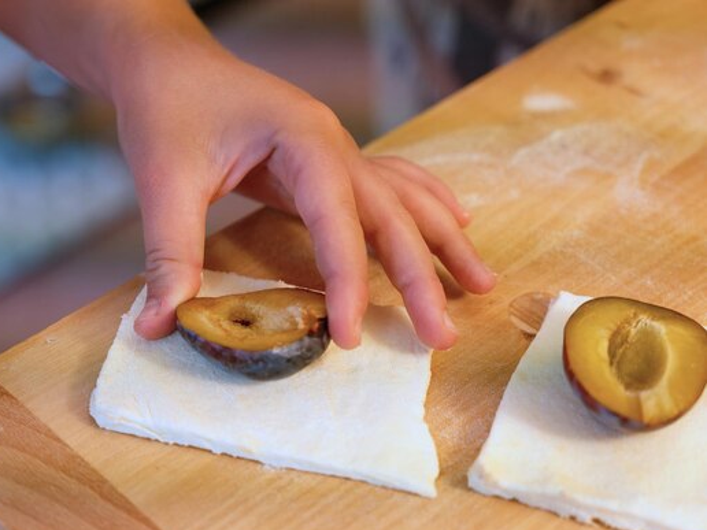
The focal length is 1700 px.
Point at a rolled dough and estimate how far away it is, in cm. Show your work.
Position in the image: (285, 411)
Edge pixels: (99, 378), (422, 417)
Apparent size = √((422 - 99)² + (417 - 378)²) = 325 px
Real size ≈ 8.9 cm
Distance = focal length × real size / apparent size = 1700 × 8.9 / 325 = 46.6 cm
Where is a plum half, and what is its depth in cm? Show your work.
Position in the image: (258, 330)
Edge pixels: (177, 327), (328, 332)
Apparent size = √((328 - 177)² + (332 - 327)²) = 151 px
Real size ≈ 4.1 cm
Distance = focal length × real size / apparent size = 1700 × 4.1 / 151 = 46.2 cm
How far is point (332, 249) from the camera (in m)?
0.48
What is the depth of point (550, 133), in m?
0.57
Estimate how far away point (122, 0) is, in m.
0.54
